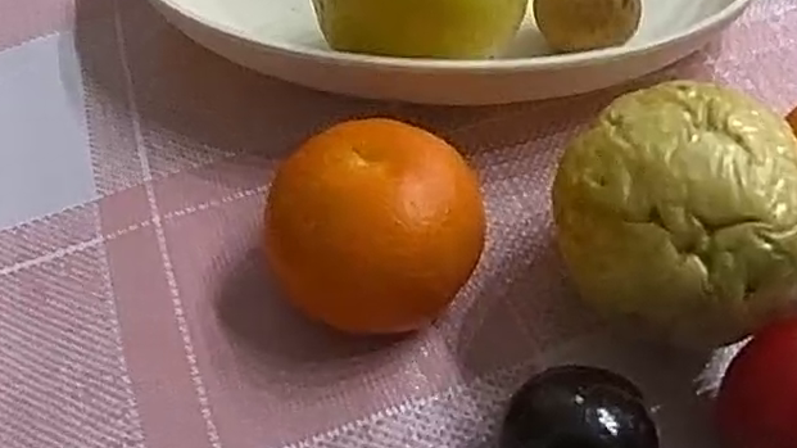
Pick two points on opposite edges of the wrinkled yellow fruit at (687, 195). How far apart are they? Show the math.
Physical size ≈ 4.8 cm
Opposite edges: (687, 82), (687, 343)
Size in pixels = 343 − 82 = 261 px
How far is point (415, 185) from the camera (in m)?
0.149
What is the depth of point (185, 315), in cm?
16.6
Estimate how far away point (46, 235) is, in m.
0.180
